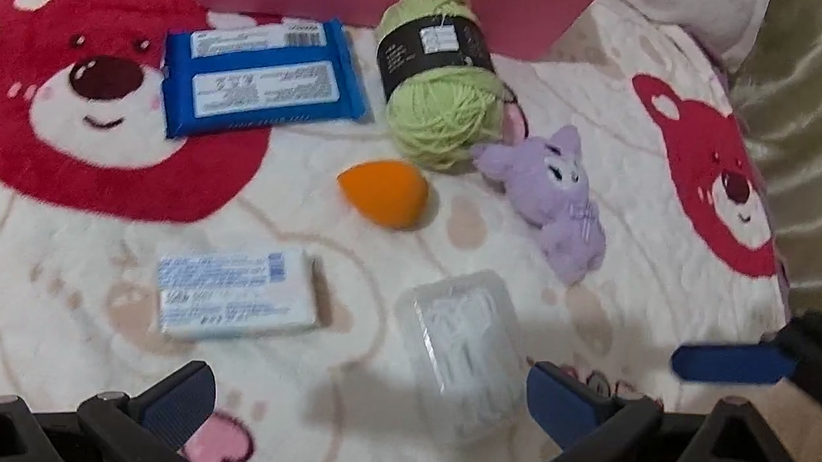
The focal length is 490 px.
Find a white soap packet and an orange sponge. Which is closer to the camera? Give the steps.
White soap packet: at (234, 294), depth ≈ 24.0 cm
Orange sponge: at (384, 193), depth ≈ 27.7 cm
Compare the depths: 24.0 < 27.7
Closer: white soap packet
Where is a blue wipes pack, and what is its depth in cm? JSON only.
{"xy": [260, 78], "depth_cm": 29.0}
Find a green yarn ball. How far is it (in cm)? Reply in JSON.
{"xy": [440, 78], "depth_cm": 26.6}
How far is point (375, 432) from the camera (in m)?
0.251
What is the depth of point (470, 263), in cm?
30.4
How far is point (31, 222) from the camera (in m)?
0.235
